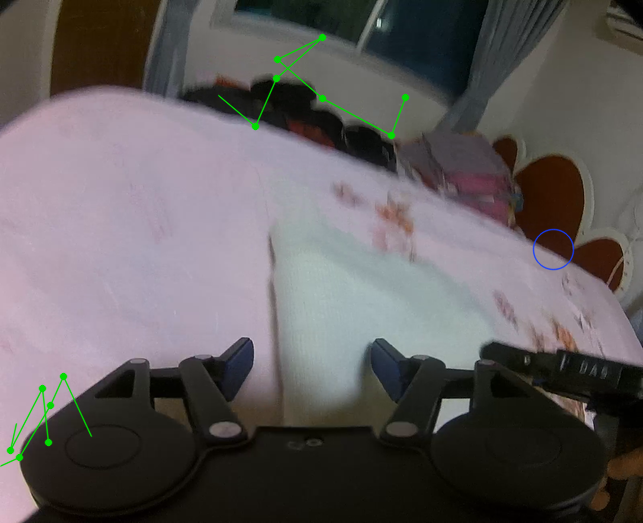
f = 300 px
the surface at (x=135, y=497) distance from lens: 3.5 cm.
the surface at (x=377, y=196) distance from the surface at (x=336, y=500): 41.8 cm.
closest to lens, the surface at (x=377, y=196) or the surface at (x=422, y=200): The surface at (x=377, y=196).
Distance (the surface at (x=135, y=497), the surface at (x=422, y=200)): 53.3 cm.
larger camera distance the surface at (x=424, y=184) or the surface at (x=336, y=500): The surface at (x=424, y=184).
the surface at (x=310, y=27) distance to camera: 130.1 cm.
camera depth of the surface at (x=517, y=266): 49.0 cm.
